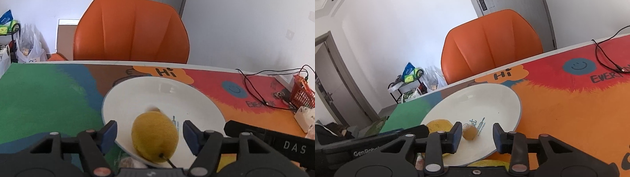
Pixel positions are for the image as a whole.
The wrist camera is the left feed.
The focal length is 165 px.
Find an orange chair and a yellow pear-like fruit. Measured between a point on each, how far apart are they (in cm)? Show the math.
Orange chair: pixel (131, 30), depth ≈ 66.4 cm
Yellow pear-like fruit: pixel (155, 136), depth ≈ 17.6 cm
Gap in the image plane ≈ 30.0 cm
Depth gap = 66.4 − 17.6 = 48.8 cm
Distance = √(gap in the image plane² + depth gap²) = √(30.0² + 48.8²) = 57.3 cm
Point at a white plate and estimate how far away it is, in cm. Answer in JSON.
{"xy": [131, 92], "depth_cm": 29.2}
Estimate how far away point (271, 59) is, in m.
0.808
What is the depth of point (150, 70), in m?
0.439
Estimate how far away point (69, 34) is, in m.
1.499
